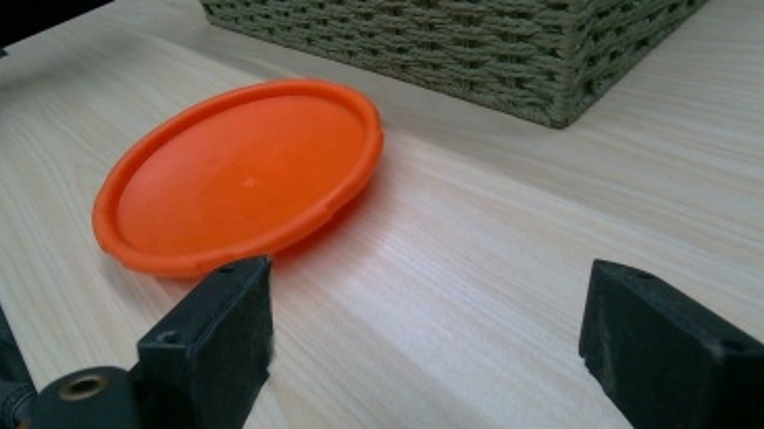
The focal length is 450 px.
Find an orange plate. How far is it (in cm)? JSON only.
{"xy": [240, 175], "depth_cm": 24.6}
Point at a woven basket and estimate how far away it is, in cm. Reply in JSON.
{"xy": [527, 57], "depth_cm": 21.8}
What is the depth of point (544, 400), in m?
0.142
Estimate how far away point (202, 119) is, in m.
0.276
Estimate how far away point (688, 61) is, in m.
0.249
